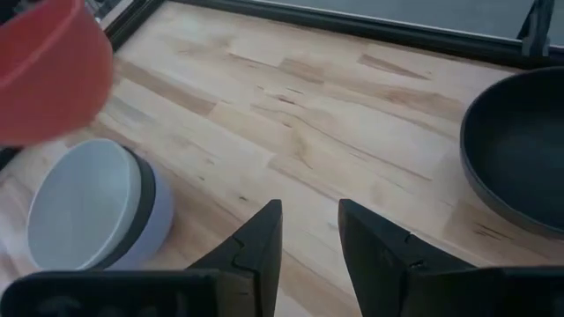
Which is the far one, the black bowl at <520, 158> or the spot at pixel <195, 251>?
the spot at pixel <195, 251>
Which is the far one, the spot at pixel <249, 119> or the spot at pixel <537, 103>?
the spot at pixel <249, 119>
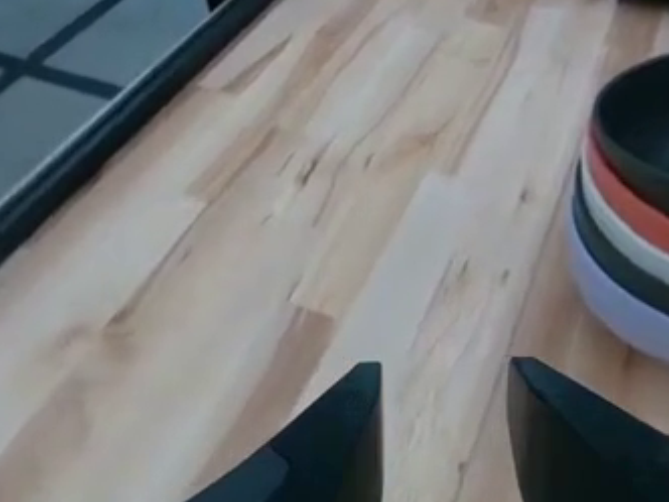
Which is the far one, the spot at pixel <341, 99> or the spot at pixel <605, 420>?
the spot at pixel <341, 99>
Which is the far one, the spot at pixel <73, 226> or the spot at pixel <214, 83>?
the spot at pixel <214, 83>
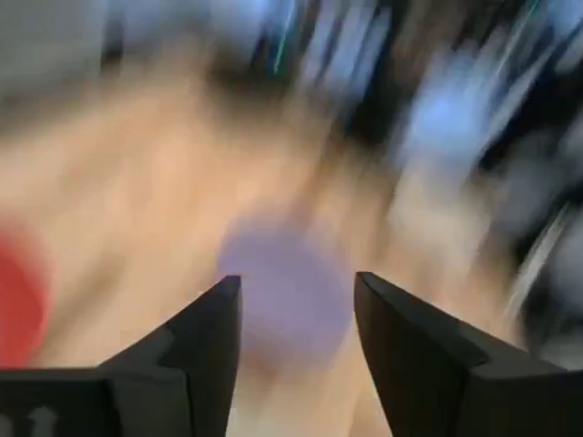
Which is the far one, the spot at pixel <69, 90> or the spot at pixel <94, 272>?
the spot at pixel <69, 90>
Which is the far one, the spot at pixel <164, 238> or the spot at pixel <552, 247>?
the spot at pixel <552, 247>
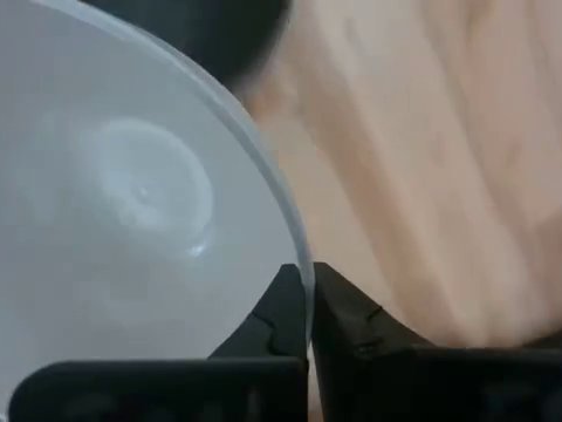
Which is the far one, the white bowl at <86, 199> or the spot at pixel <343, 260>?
the spot at pixel <343, 260>
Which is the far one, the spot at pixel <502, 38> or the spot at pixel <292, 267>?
the spot at pixel <502, 38>
